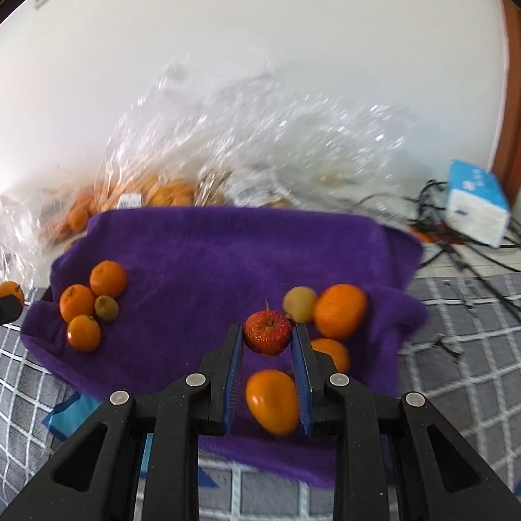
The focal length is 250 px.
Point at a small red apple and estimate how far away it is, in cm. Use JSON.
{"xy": [267, 329], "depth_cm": 11.1}
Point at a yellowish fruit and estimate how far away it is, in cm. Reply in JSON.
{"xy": [299, 300], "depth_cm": 17.9}
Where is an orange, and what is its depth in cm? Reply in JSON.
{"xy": [340, 309], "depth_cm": 15.9}
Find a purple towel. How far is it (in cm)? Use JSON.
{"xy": [200, 267], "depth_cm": 24.1}
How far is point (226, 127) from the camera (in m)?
0.293
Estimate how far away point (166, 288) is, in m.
0.224
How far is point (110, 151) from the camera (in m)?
0.301
